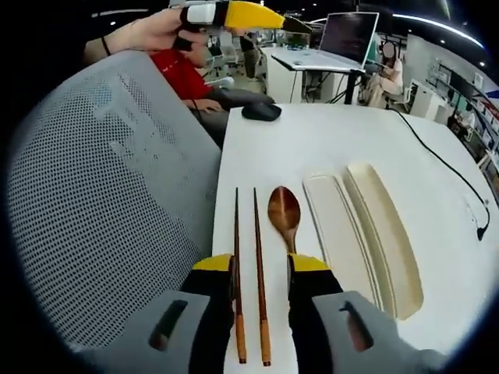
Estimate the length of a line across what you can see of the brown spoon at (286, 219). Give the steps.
Real size ≈ 3.6 cm
Edge pixels: (269, 217), (298, 221)
Size in pixels = √((298 − 269)² + (221 − 217)²) = 29 px
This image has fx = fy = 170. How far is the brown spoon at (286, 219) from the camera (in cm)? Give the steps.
Depth = focal length × real size ÷ size in pixels = 170 × 3.6 ÷ 29 = 21.1 cm
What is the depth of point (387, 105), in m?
1.717
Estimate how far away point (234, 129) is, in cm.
35.8
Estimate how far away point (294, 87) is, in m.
1.710
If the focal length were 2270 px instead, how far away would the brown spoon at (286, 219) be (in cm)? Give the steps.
Depth = focal length × real size ÷ size in pixels = 2270 × 3.6 ÷ 29 = 281.8 cm
